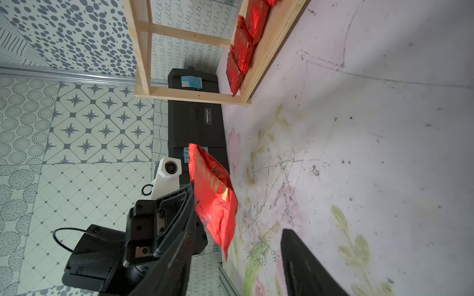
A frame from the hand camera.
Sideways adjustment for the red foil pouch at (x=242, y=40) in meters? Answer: right 0.011
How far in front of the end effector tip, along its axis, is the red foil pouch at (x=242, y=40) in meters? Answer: 0.273
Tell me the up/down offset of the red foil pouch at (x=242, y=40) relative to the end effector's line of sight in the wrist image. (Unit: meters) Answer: up 0.110
